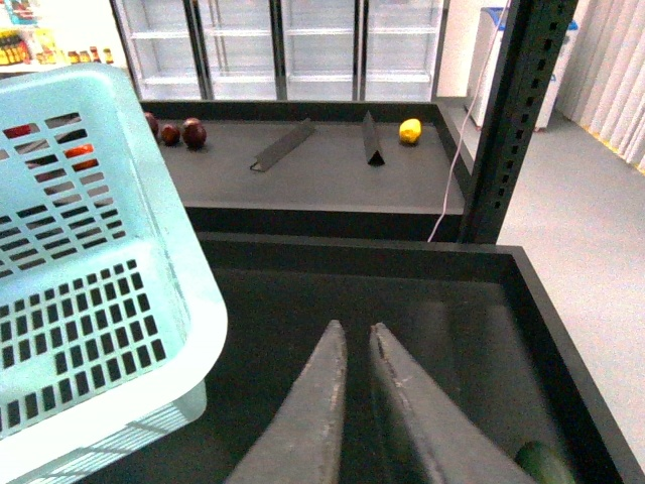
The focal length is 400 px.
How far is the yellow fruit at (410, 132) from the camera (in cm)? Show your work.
Actual span ≈ 8.7 cm
Edges: (410, 118), (410, 145)
Apparent span = 145 - 118 = 27 px
Distance from the camera = focal length * actual span / apparent span = 400 * 8.7 / 27 = 128.9 cm
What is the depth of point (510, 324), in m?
0.665
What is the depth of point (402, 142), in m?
1.254
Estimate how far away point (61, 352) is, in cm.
37.1
